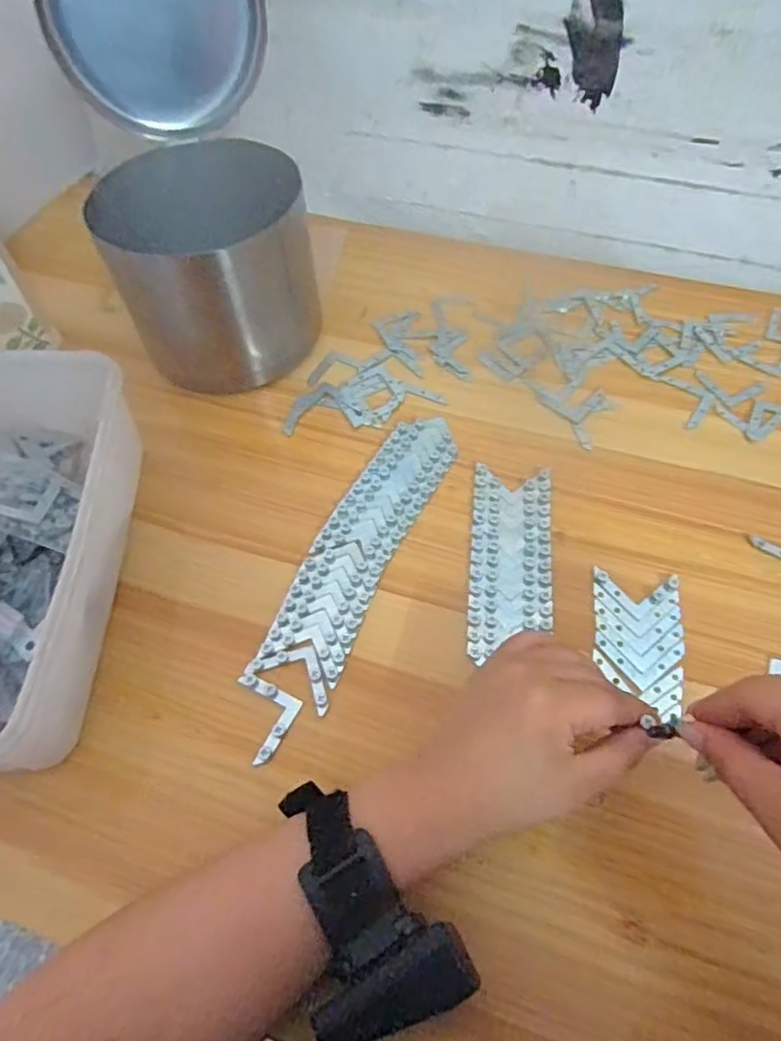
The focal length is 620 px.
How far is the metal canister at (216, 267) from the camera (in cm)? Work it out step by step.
Endpoints: (203, 140), (201, 393)
True size ≈ 19.6 cm
Size in pixels = sqrt((203 - 201)^2 + (393 - 140)^2) = 253 px
Distance = focal length * true size / size in pixels = 620 * 19.6 / 253 = 48.0 cm
